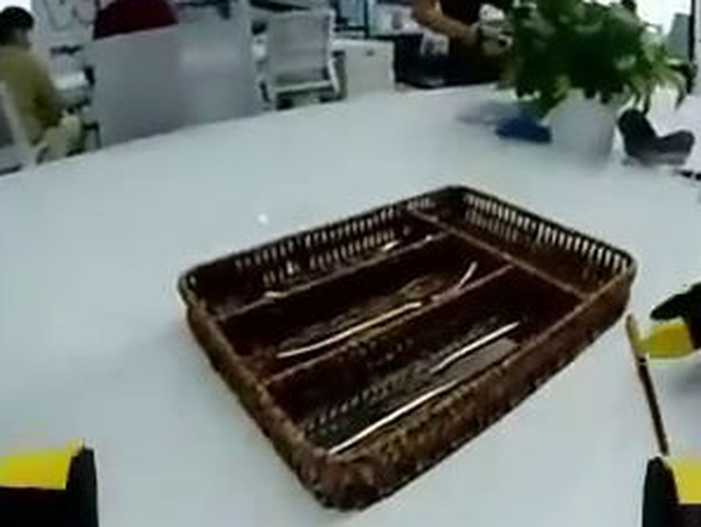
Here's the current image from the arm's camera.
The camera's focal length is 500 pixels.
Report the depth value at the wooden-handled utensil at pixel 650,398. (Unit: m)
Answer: Close to 0.332 metres.
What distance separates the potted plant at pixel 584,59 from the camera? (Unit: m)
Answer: 0.742 metres or so.
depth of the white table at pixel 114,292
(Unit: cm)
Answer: The white table at pixel 114,292 sits about 49.3 centimetres away.
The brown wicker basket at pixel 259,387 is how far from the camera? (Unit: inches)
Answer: Its depth is about 11.7 inches.
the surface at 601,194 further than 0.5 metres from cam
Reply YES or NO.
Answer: YES
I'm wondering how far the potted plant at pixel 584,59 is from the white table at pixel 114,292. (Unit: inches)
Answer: 31.6 inches
